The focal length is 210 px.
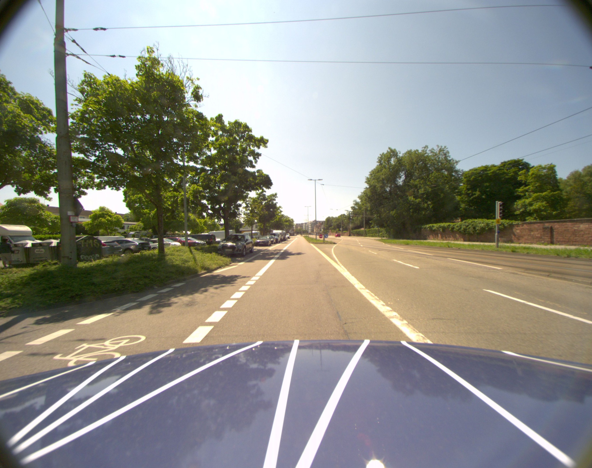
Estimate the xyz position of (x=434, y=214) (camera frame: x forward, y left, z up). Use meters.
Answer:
(35.19, -23.26, 3.70)

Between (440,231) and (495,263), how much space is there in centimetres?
2354

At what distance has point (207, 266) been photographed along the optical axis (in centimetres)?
1022

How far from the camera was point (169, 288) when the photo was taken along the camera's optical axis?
7025 millimetres

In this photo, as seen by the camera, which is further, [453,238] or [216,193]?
[453,238]

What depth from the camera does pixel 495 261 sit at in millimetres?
10649

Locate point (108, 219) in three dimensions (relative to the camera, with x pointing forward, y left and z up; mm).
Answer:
(33175, 30153, 2762)

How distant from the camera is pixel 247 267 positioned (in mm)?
11224

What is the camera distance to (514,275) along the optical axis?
742 cm

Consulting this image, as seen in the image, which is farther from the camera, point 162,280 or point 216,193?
point 216,193

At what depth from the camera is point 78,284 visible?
5.74m

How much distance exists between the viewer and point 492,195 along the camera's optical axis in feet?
199

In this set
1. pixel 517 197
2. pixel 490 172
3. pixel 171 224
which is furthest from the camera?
pixel 517 197

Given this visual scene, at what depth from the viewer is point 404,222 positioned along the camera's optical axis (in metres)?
38.6

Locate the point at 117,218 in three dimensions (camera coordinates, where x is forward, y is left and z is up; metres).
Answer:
(34.52, 29.85, 2.98)

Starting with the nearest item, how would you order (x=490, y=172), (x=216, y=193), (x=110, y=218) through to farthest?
(x=216, y=193) < (x=110, y=218) < (x=490, y=172)

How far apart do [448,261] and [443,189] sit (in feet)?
104

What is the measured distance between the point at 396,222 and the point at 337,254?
27.5 meters

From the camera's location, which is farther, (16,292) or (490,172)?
(490,172)

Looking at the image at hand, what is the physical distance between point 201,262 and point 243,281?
407 centimetres

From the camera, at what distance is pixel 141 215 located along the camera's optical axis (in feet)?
140

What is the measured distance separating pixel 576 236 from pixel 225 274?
24.6 m

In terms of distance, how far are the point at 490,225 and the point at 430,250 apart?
1116 centimetres
